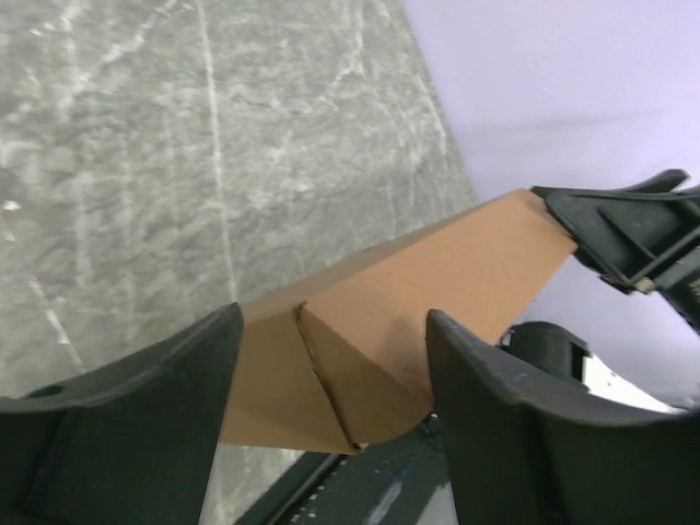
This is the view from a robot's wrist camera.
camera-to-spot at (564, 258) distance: 26.8 cm
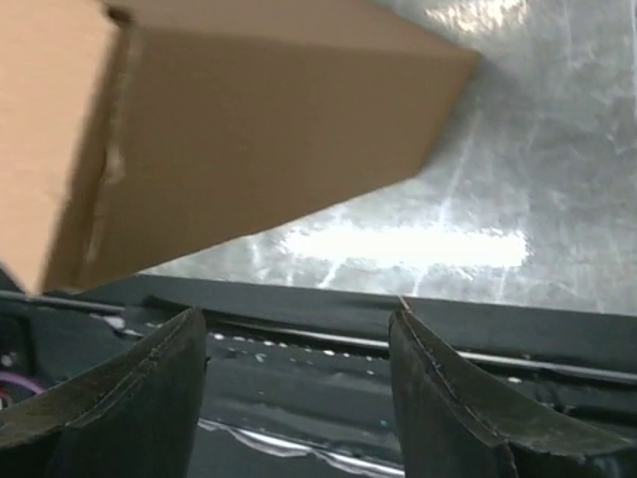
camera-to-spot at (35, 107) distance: 10.9 cm
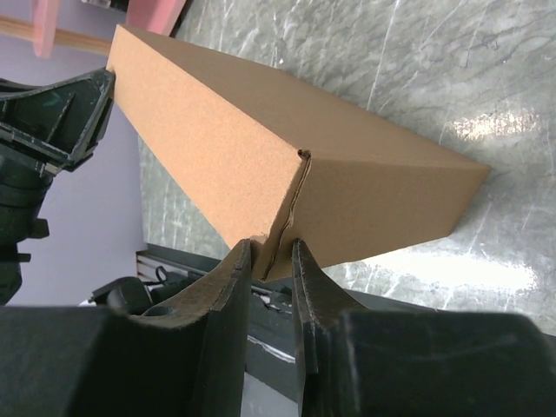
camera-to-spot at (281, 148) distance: 13.3 cm
